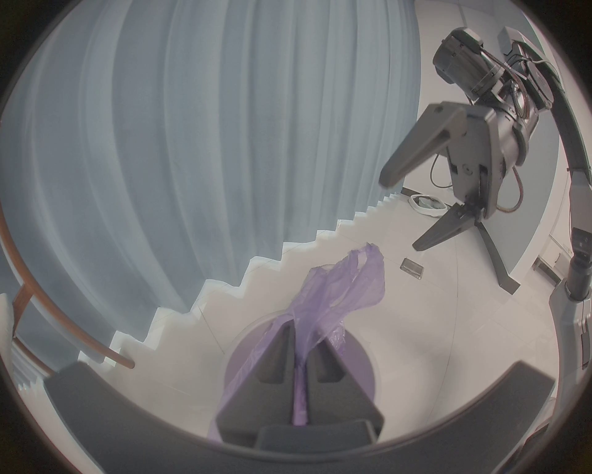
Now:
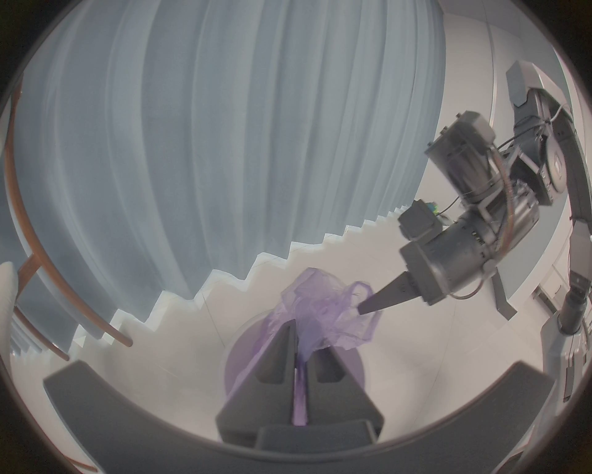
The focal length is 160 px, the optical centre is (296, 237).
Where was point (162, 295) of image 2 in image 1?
[158, 312]
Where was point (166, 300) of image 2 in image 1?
[163, 316]
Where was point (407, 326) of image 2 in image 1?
[410, 314]
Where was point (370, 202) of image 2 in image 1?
[358, 193]
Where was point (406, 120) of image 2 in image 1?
[385, 108]
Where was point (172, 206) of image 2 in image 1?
[155, 219]
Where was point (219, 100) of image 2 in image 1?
[191, 105]
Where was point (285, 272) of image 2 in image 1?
[280, 273]
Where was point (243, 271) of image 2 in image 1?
[236, 277]
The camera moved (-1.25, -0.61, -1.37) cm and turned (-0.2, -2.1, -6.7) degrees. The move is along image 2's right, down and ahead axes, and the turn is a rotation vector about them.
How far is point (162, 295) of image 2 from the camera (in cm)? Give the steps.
Same point in image 1: (158, 312)
Lens distortion: too large to triangulate
Depth ≈ 45.4 cm
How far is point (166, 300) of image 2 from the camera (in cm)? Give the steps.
Same point in image 1: (163, 316)
Lens distortion: too large to triangulate
Depth ≈ 44.9 cm
